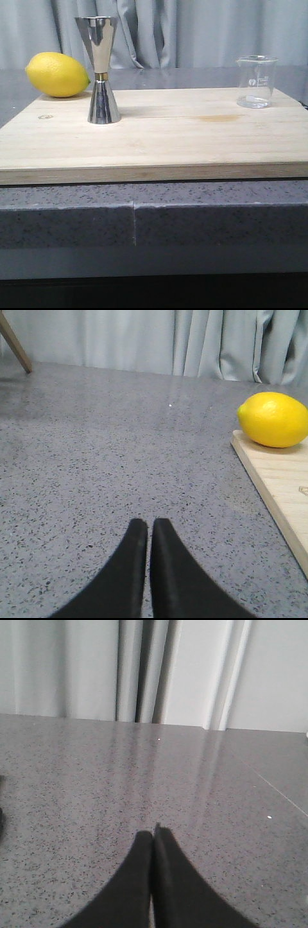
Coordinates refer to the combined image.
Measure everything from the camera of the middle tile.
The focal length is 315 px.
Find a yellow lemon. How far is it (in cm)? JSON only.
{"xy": [274, 419], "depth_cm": 35.2}
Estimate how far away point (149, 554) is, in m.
0.22
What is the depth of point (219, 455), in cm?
39.9
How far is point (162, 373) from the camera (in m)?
0.72
